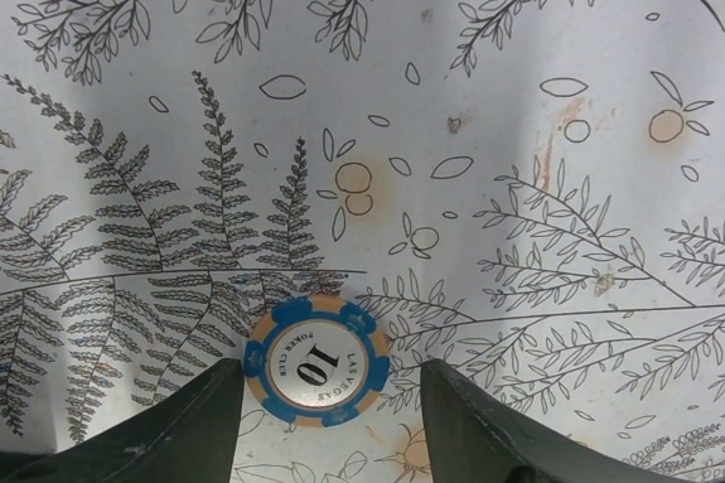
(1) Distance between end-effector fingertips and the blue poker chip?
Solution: The blue poker chip lies roughly 0.5 cm from the fingertips.
